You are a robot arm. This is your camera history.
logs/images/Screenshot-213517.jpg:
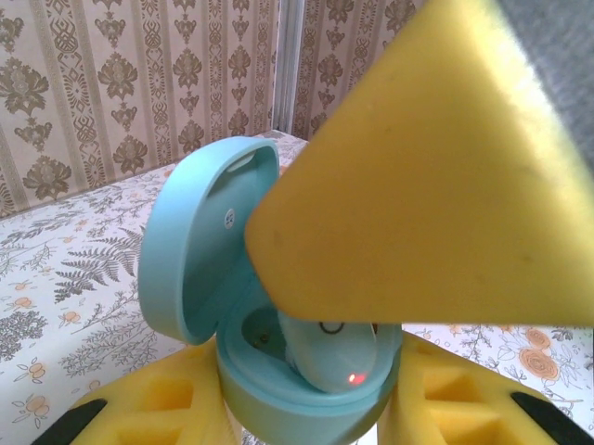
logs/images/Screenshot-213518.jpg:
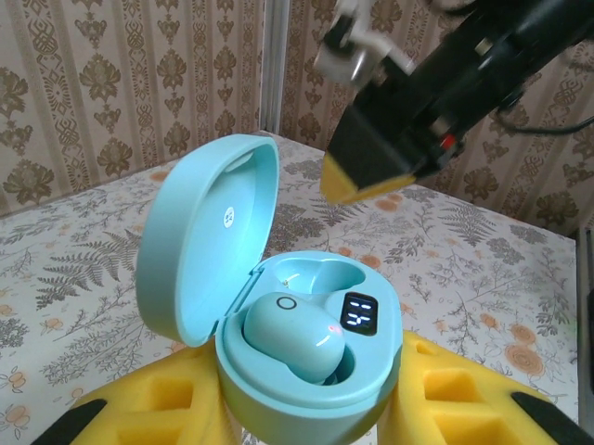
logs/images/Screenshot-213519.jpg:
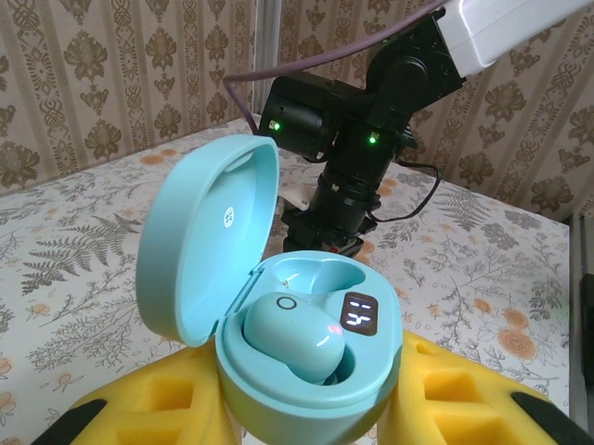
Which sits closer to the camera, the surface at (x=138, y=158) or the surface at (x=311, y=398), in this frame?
That would be the surface at (x=311, y=398).
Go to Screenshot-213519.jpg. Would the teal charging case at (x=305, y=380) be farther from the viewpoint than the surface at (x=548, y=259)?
No.
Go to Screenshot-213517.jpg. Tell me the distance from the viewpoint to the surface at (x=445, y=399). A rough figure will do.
About 7 cm from the camera.
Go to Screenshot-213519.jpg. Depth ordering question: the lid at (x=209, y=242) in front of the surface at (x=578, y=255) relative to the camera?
Yes.
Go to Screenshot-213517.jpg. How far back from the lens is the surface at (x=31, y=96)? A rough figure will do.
It's about 50 cm away.
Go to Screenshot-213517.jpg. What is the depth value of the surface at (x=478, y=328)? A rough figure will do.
Close to 42 cm.
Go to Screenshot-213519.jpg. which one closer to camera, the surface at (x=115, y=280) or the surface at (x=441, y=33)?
Pretty sure it's the surface at (x=441, y=33).
